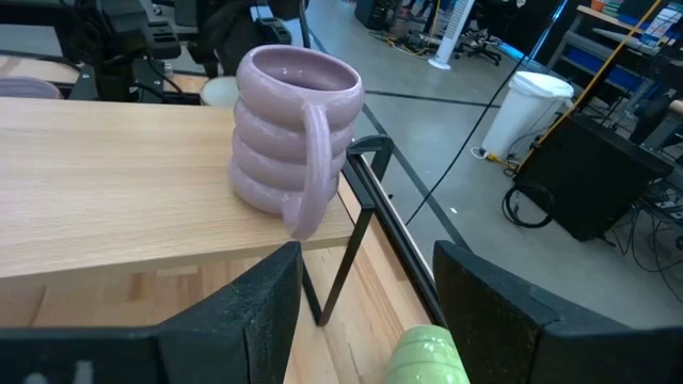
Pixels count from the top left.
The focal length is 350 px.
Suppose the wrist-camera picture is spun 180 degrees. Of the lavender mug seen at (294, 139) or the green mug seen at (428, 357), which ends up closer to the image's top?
the green mug
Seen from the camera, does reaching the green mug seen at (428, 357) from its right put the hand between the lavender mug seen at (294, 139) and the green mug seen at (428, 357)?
no
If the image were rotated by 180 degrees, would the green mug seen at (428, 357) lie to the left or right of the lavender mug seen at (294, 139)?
left
